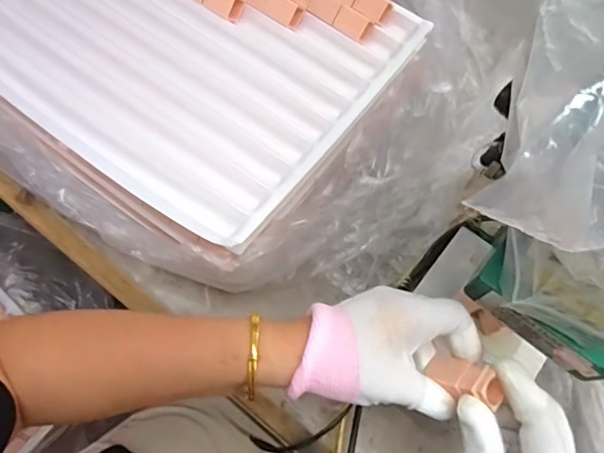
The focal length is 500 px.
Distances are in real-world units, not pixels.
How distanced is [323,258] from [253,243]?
90mm

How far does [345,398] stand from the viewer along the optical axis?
30.4 cm

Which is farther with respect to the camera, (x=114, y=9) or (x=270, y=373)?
(x=114, y=9)

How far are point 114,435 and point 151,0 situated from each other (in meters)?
0.450

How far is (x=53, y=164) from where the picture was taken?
18.85 inches

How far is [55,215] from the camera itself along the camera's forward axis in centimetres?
49.1

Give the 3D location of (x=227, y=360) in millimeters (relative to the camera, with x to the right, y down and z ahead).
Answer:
(-47, 84, 310)

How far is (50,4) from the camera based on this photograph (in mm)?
481

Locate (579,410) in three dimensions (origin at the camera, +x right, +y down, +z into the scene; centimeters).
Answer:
(24.7, 16.5, 45.3)

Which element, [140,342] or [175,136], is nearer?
[140,342]

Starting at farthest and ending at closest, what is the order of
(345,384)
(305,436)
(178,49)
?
(178,49), (305,436), (345,384)

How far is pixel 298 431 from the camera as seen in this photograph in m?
0.419

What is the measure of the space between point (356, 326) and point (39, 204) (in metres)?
0.363

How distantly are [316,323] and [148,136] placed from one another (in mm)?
246

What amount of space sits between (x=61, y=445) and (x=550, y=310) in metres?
0.585

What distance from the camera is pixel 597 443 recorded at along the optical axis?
1.456ft

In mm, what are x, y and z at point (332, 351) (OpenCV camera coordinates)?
(18, 75, 297)

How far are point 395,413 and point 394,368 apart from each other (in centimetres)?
16.8

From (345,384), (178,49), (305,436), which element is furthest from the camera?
(178,49)

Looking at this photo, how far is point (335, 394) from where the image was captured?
0.995 feet

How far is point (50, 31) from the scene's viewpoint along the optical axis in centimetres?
46.8

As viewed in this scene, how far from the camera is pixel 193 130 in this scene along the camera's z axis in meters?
0.448

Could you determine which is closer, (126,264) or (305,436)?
(305,436)
